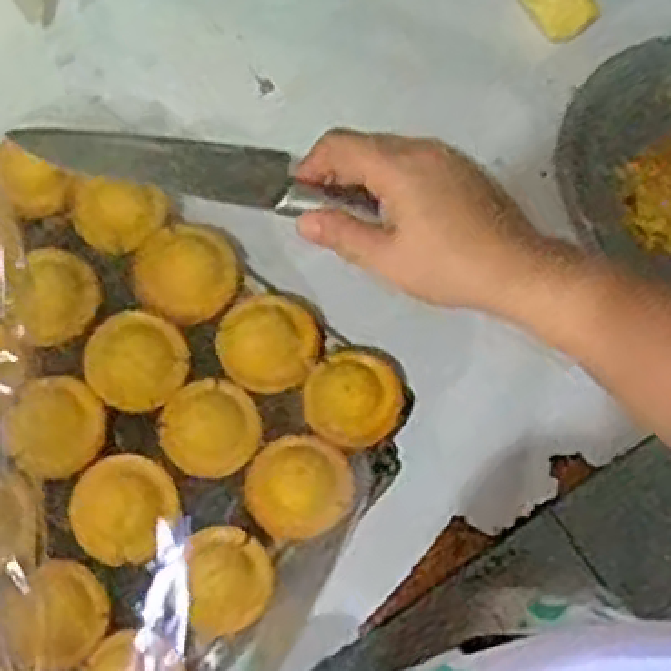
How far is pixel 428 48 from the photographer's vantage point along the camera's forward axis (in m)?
0.78

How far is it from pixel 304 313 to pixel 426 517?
0.16 meters

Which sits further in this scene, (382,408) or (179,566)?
(382,408)

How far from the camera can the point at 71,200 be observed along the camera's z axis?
65.6 centimetres

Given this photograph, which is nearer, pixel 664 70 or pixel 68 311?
pixel 68 311

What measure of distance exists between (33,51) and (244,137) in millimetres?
169

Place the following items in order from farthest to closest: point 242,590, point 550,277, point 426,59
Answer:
point 426,59
point 242,590
point 550,277

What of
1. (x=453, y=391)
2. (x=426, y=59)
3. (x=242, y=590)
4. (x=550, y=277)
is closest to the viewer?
(x=550, y=277)

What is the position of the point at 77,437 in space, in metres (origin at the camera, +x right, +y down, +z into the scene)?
(-0.158, 0.062, 0.619)

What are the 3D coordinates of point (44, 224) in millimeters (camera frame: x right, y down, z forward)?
(-189, -72, 650)

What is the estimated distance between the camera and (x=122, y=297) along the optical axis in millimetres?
654

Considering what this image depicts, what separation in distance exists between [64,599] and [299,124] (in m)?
0.36

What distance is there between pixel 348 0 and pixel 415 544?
1.359ft

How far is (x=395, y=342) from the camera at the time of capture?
70.8 cm

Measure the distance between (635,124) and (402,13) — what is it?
19.7cm

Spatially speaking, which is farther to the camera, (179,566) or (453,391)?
(453,391)

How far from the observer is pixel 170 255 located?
2.183ft

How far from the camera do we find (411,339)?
27.90 inches

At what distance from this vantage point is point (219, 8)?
0.76 metres

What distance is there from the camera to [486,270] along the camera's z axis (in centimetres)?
50.5

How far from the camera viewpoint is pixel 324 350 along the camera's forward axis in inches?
26.16

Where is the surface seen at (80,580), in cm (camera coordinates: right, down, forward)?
(-15.0, 14.5, 59.8)

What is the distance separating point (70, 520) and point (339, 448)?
0.551ft
